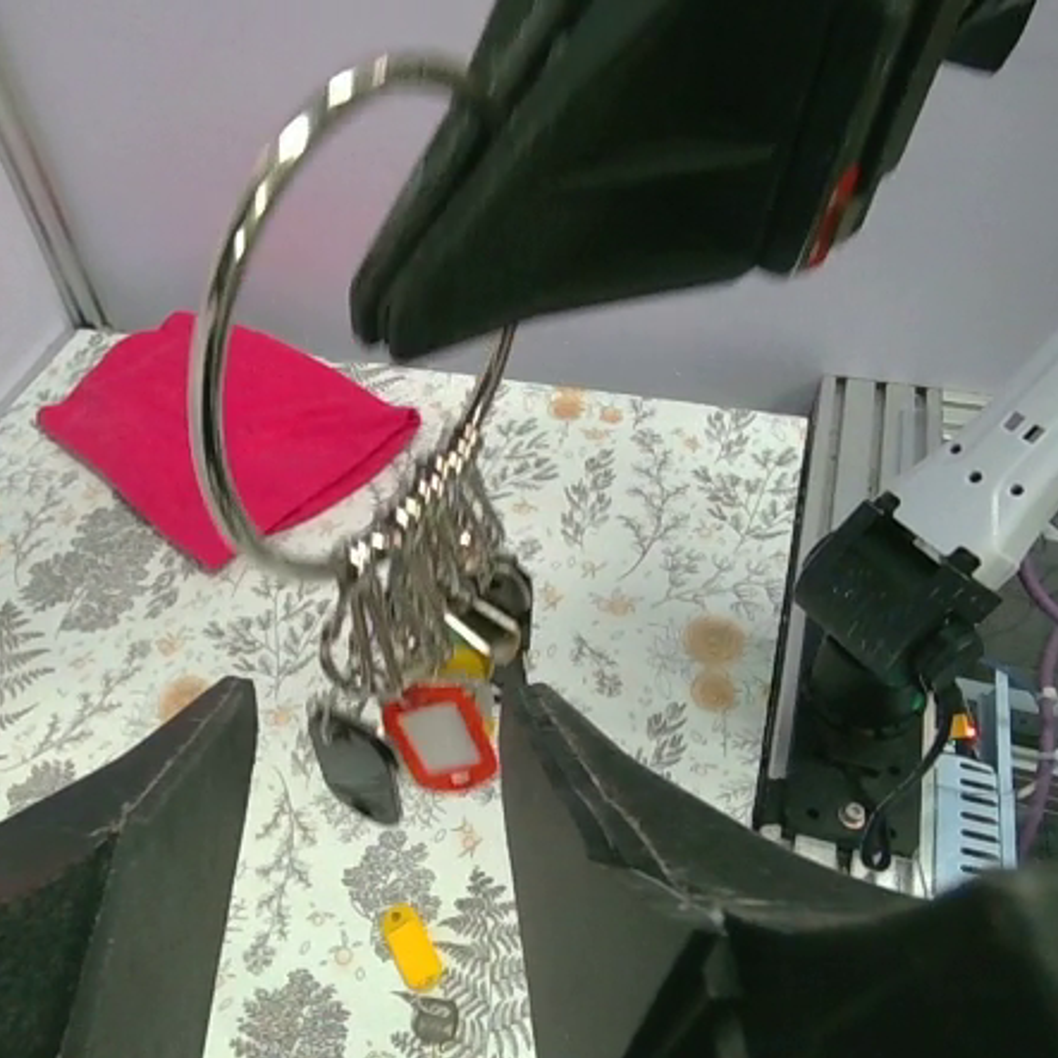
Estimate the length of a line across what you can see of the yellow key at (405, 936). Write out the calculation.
Real size ≈ 4.7 cm
Opposite edges: (391, 908), (430, 987)
Size in the image = √((430 − 391)² + (987 − 908)²) = 88 px
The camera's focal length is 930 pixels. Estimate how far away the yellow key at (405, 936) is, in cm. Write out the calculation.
Distance = focal length × real size ÷ size in the image = 930 × 4.7 ÷ 88 = 49.7 cm
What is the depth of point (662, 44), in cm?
14.9
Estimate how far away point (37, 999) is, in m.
0.060
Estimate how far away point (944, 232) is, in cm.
65.6
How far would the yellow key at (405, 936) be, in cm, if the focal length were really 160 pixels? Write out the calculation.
Distance = focal length × real size ÷ size in the image = 160 × 4.7 ÷ 88 = 8.5 cm
